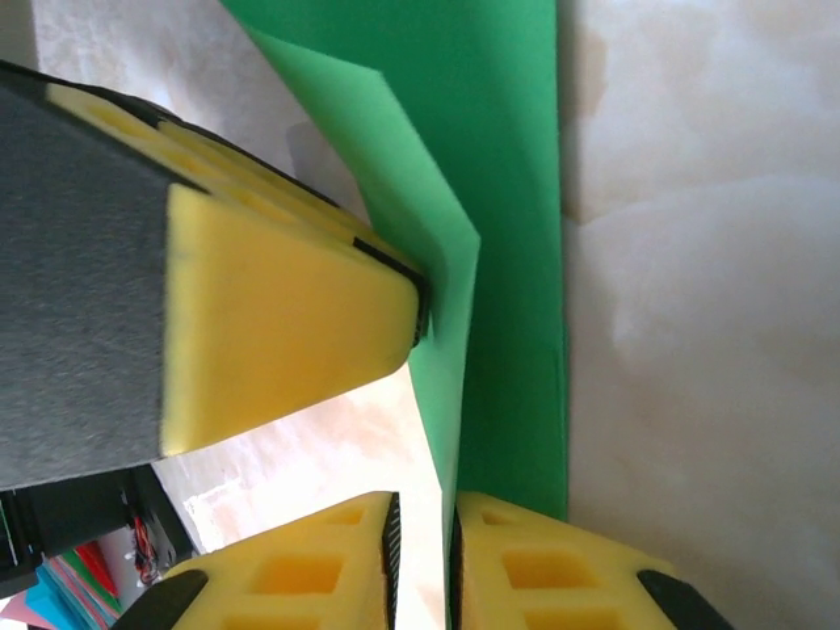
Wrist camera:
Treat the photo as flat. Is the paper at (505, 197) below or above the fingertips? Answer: Above.
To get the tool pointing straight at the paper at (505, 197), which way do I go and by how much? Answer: Right by 13 mm, up by 54 mm.
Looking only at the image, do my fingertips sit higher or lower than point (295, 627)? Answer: Higher.
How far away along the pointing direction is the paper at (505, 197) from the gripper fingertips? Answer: 15 mm.
